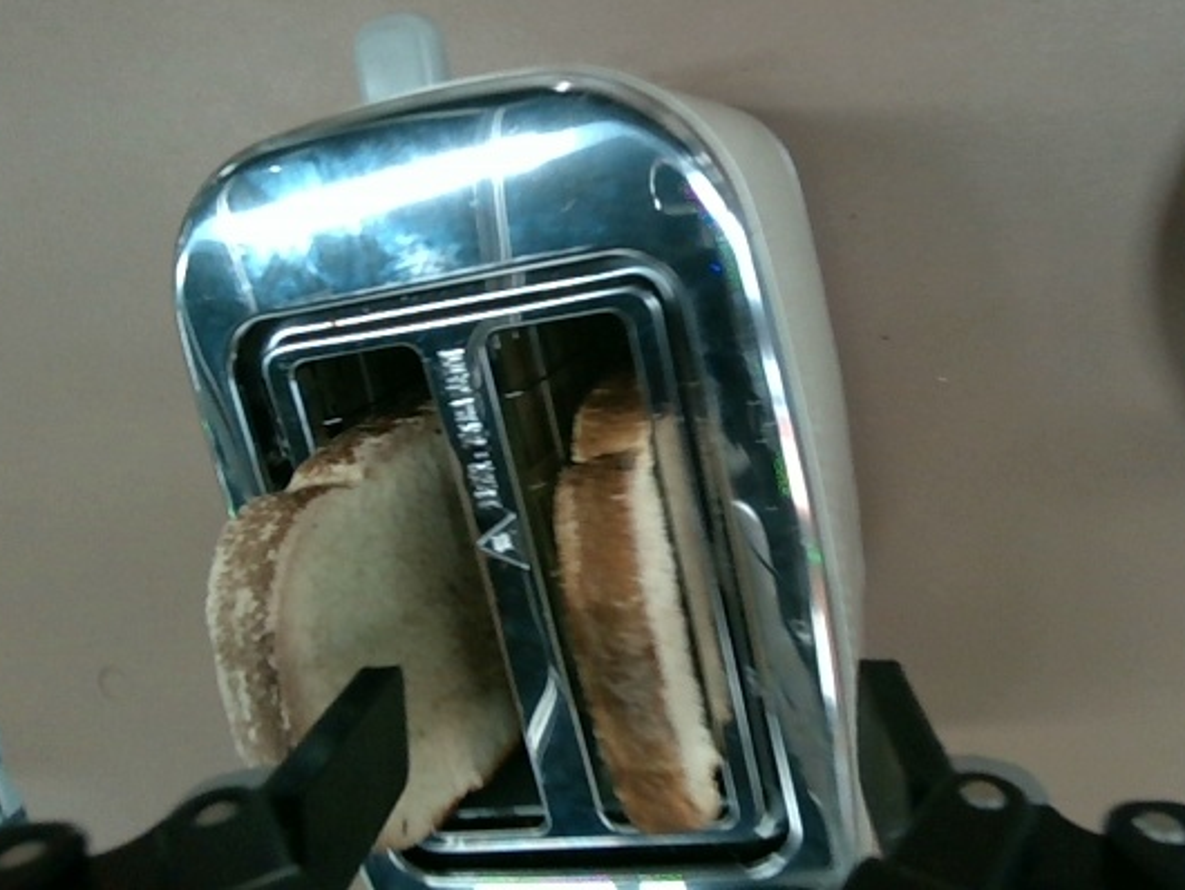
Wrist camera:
Q: Across, is the bread located at (624, 616) bigger than 6 cm?
A: no
Q: Could you estimate how far the toaster located at (466, 247) is from the camera? Report lengths in centimetres.
A: 19.7 cm
Q: length the bread located at (624, 616) please
Report lengths in centimetres.
A: 10.0 cm
